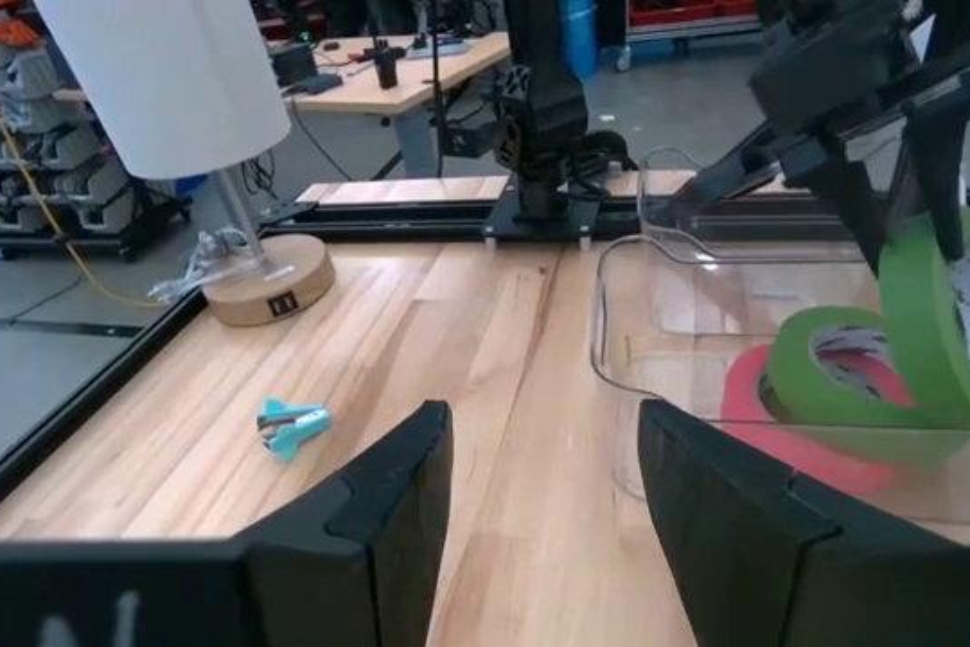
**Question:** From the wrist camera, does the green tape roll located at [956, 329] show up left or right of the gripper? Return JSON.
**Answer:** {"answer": "right"}

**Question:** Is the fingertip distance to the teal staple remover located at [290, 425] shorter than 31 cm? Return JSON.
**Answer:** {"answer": false}

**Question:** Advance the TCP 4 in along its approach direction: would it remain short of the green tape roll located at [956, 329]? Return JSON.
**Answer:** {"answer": true}

